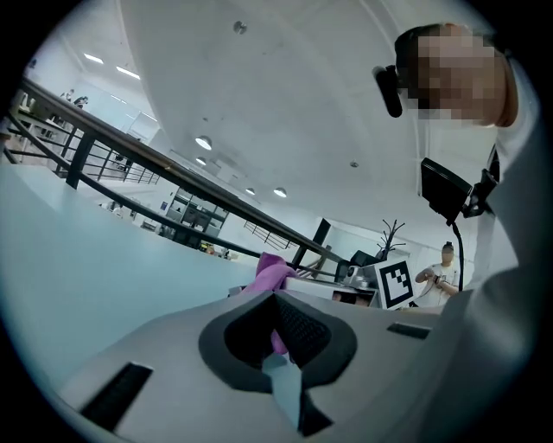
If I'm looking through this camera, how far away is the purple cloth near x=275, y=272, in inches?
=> approx. 7.3 in
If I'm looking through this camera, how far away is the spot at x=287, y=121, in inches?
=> approx. 118.5 in
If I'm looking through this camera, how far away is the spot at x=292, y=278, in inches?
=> approx. 7.0 in
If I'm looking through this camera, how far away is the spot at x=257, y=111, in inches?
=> approx. 116.3 in
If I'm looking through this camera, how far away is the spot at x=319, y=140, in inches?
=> approx. 125.0 in
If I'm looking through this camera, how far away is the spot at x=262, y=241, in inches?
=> approx. 268.7 in
